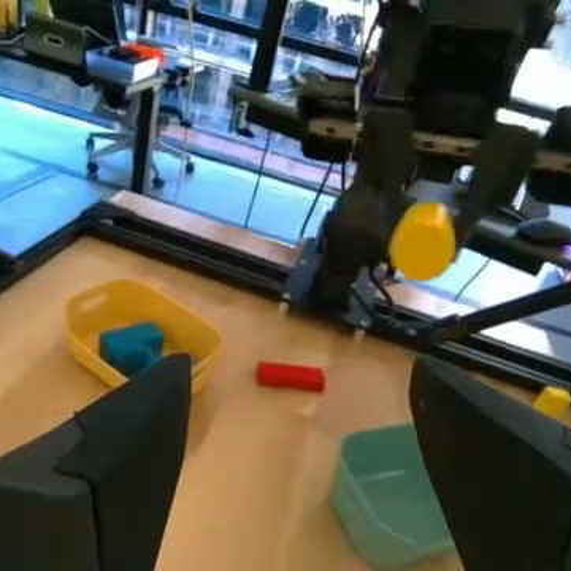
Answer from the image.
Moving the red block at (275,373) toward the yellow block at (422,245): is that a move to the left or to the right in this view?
right

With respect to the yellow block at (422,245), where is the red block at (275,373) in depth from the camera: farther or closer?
farther

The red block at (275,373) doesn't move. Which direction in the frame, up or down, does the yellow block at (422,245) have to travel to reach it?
down

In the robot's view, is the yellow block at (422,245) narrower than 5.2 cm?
Yes.

